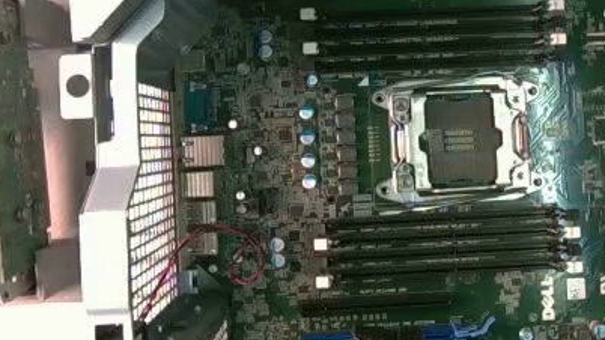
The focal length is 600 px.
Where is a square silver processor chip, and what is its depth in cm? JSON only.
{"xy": [458, 131], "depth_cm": 36.1}
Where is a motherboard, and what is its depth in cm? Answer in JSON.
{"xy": [411, 157], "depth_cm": 35.6}
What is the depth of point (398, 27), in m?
0.362
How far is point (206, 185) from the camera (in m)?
0.332
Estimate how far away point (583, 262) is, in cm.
36.2
